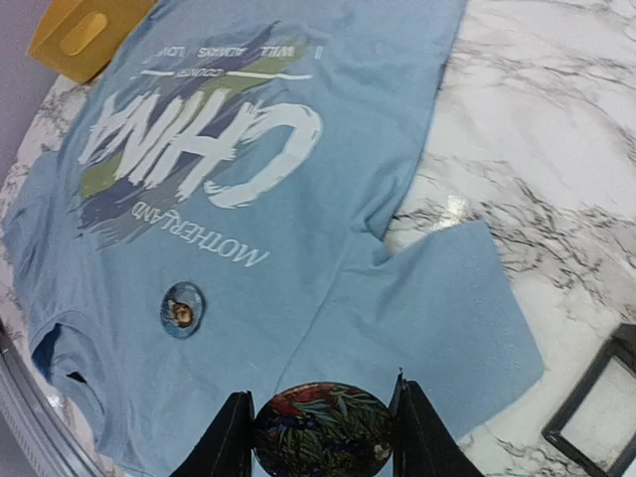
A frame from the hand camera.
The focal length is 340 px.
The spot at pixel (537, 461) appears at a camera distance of 13.9 centimeters.
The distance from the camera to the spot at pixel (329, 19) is 28.2 centimeters.
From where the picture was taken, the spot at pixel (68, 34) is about 34.0 centimeters away.
